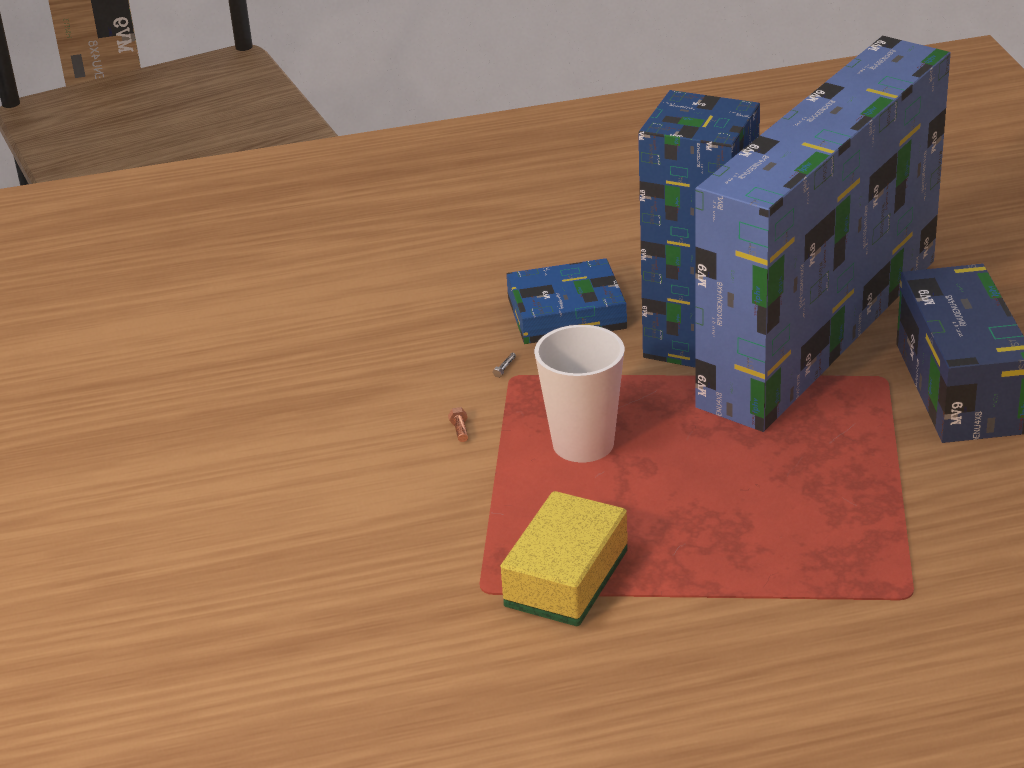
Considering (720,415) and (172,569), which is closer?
(172,569)

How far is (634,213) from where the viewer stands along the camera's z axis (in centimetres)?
177.5

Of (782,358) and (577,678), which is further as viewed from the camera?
(782,358)

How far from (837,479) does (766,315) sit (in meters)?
0.130

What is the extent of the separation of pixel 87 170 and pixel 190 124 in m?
0.185

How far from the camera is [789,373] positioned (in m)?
1.506

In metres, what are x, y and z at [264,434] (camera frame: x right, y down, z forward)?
(-0.190, 0.039, 1.537)

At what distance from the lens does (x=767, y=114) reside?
6.271 feet

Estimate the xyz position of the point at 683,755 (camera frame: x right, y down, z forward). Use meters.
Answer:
(0.106, 0.230, 1.240)

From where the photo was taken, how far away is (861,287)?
1.569 metres

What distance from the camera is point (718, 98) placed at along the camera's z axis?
4.949 ft

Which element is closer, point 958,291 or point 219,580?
point 219,580

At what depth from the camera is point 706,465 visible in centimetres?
147.2

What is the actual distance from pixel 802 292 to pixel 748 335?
0.057 meters

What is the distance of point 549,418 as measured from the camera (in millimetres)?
1475

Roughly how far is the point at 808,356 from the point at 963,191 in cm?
34.0

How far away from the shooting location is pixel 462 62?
163.46 inches
